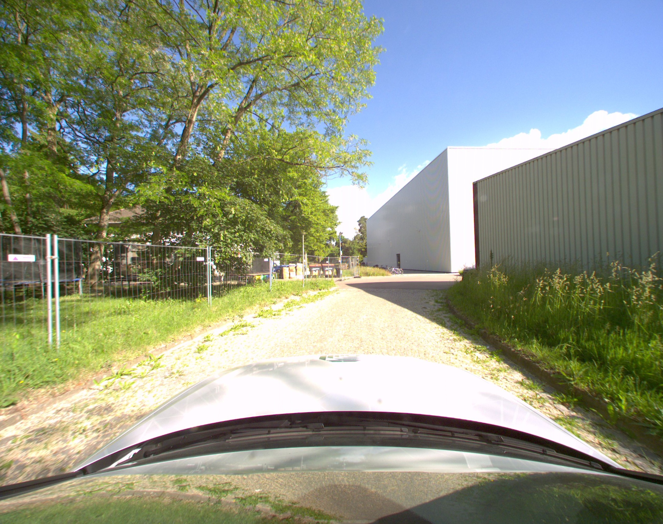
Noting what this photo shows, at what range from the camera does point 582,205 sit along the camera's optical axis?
811cm

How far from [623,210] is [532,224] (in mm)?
2961

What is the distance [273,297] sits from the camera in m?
9.68

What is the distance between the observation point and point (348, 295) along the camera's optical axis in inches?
452

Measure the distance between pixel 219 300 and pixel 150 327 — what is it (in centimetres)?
306

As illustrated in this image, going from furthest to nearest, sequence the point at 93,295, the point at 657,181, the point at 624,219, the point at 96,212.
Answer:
the point at 96,212 > the point at 93,295 > the point at 624,219 > the point at 657,181

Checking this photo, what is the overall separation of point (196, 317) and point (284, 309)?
114 inches

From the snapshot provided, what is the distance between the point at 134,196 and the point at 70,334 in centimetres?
431

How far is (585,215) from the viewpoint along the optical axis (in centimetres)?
806

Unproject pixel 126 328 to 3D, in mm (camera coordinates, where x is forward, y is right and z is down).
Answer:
(4740, -4000, 1275)

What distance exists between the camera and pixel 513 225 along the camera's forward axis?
36.1ft

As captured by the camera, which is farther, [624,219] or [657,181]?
[624,219]

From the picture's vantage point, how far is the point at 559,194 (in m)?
8.90

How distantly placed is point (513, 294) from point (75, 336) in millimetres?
8489

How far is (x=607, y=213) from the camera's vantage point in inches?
293

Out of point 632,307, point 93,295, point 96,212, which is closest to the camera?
point 632,307

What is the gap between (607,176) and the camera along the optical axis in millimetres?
7388

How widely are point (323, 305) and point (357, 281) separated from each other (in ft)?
34.2

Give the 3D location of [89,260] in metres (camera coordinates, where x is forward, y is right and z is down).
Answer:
(15.59, -15.50, 0.01)

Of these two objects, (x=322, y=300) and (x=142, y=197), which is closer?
(x=142, y=197)

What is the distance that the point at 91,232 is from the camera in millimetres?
17215

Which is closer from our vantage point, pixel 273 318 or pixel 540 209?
pixel 273 318

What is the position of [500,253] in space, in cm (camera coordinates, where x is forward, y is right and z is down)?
(1182, 785, -34)
